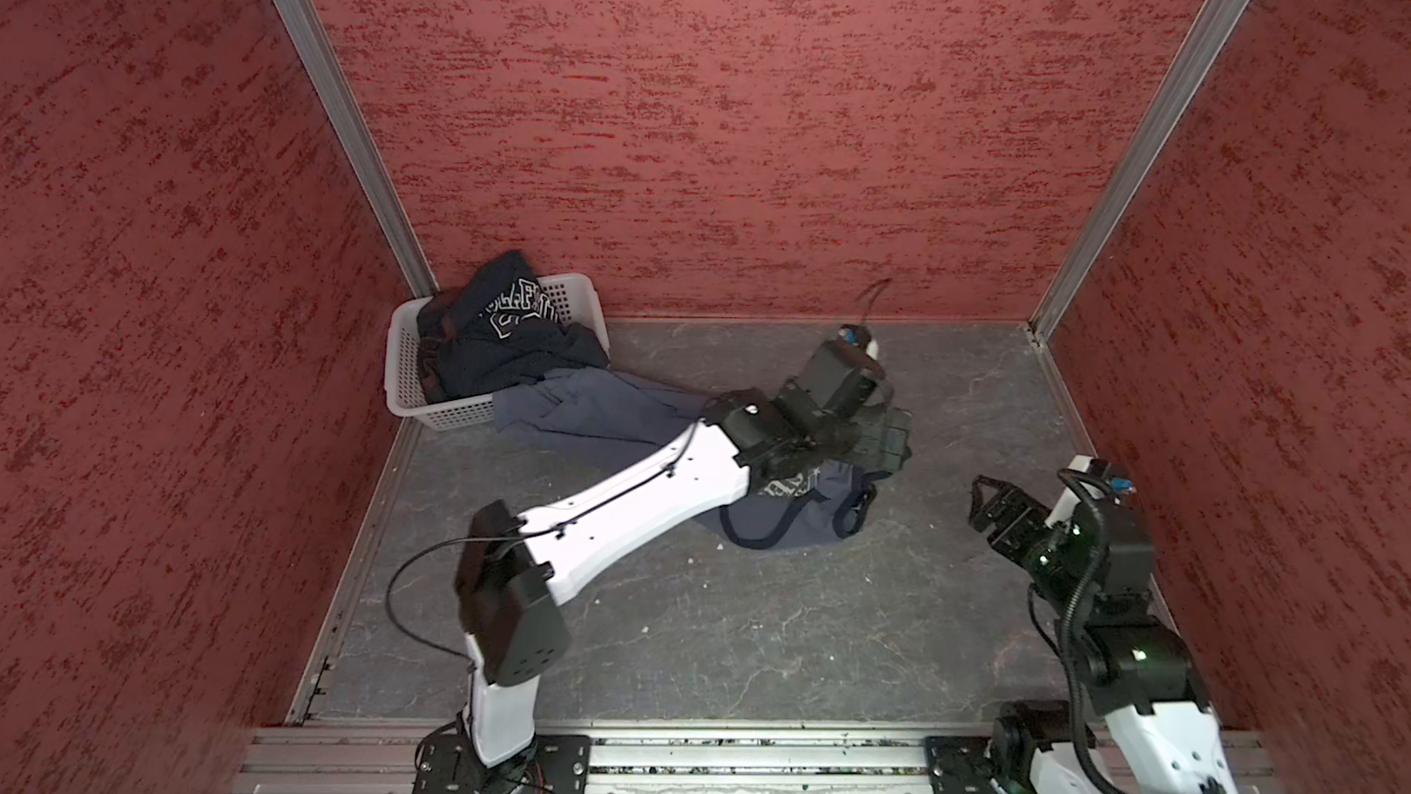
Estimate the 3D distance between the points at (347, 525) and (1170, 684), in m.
1.040
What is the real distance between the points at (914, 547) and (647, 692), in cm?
43.6
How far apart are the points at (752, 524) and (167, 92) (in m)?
0.863
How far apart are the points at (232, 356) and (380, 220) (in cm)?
40.3
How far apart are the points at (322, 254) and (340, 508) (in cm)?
37.8
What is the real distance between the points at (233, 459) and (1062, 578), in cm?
91.5
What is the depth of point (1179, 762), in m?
0.474
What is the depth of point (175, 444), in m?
0.656
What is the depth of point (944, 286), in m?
1.210
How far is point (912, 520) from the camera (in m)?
0.982
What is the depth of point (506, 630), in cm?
44.9
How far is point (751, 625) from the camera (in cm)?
86.9
